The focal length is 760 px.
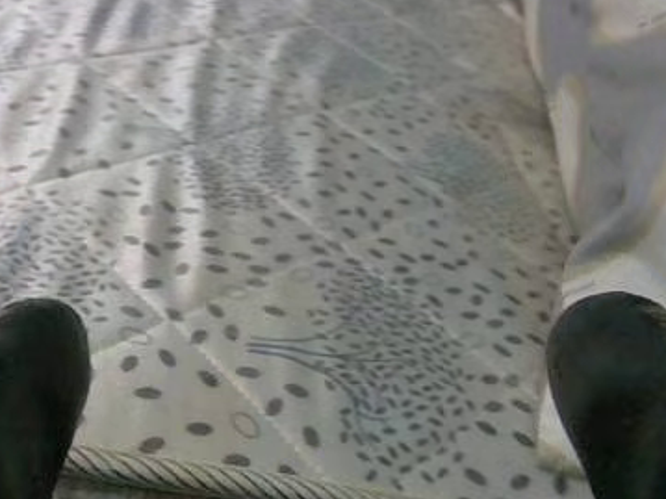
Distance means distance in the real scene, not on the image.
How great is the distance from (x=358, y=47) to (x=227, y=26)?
9.8 cm

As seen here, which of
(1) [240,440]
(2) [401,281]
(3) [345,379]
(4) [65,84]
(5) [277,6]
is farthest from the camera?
(5) [277,6]

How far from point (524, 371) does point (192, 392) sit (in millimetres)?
143

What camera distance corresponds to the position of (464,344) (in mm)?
326

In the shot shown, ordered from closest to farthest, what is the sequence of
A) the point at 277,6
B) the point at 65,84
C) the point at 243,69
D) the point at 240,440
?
the point at 240,440
the point at 65,84
the point at 243,69
the point at 277,6

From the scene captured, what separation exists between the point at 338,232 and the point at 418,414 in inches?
4.33

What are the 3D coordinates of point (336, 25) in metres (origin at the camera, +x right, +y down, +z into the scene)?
(0.002, -0.170, 0.589)

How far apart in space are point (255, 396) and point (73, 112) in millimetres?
202

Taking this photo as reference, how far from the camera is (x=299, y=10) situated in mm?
593

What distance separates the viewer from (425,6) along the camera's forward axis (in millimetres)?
681

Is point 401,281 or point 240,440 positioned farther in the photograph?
point 401,281

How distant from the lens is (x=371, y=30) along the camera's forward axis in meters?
0.599

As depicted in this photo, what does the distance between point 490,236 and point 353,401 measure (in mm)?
160

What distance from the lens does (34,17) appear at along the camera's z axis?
1.518 ft

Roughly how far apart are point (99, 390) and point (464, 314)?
16.7 cm

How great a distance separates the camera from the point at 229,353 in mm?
282

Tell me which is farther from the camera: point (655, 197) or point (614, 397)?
point (655, 197)

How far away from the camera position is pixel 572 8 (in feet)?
1.840

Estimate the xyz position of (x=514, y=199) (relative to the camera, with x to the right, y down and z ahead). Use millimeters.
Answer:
(105, -28, 452)

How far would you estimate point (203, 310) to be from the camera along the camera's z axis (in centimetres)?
29.6

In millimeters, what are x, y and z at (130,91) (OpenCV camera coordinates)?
(-113, -87, 419)

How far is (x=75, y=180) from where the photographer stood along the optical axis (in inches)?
13.43

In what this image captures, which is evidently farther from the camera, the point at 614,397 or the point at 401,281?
the point at 401,281
